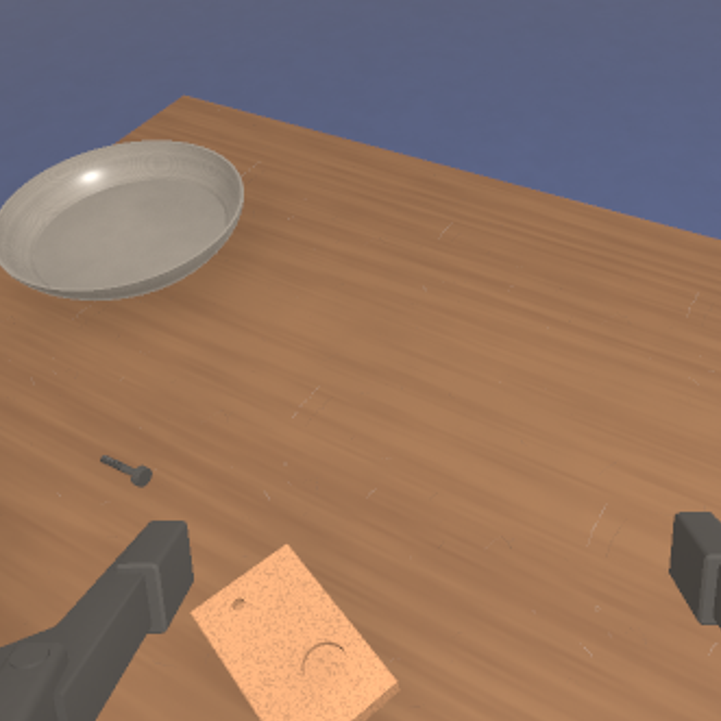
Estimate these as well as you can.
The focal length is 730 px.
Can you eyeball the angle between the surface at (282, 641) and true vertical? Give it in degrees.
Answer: ~90°
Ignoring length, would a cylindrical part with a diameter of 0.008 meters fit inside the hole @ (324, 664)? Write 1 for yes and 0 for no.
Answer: 1
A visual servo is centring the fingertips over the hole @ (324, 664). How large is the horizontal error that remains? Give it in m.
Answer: ~0.056 meters
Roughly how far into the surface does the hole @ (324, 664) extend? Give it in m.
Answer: ~0.003 meters
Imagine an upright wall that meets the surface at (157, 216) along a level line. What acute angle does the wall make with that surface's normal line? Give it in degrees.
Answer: ~0°
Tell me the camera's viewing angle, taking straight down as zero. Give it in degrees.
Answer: ~43°
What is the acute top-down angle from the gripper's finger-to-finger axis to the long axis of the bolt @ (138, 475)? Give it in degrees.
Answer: ~27°
